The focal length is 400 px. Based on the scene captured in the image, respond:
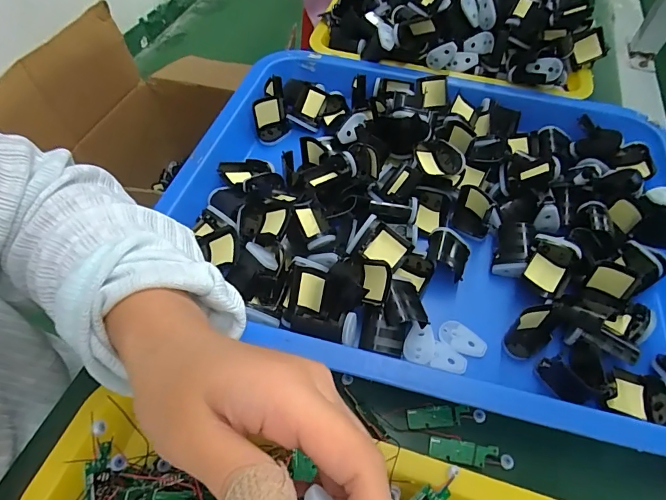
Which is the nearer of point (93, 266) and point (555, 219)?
point (93, 266)

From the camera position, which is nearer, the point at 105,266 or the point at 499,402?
the point at 105,266

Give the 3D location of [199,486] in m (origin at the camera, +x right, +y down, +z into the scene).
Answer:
(-0.067, 0.119, 0.206)

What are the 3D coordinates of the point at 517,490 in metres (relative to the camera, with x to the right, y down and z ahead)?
(0.103, 0.134, 0.220)

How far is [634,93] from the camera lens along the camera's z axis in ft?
1.762

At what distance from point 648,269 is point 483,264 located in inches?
5.22

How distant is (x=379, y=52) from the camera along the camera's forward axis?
45.1 cm

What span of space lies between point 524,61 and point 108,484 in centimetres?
50.4

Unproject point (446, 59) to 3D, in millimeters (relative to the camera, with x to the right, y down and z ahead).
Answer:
(127, -212, 441)

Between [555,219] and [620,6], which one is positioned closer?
[555,219]

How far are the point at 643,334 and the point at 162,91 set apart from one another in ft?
3.822

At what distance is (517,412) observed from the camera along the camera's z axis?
234 mm

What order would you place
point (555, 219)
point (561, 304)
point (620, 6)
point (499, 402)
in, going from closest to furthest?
point (499, 402) → point (561, 304) → point (555, 219) → point (620, 6)

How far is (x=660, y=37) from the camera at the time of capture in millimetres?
500

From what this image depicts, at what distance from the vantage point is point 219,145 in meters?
0.377

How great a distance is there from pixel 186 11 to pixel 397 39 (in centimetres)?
213.8

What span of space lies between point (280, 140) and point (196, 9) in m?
2.296

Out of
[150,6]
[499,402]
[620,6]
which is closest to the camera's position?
[499,402]

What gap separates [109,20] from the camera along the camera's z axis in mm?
937

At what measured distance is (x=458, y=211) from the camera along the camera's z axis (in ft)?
1.176

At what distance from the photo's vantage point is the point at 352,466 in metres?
0.122

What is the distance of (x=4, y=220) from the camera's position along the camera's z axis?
0.796 ft

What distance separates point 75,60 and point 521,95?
91.5cm
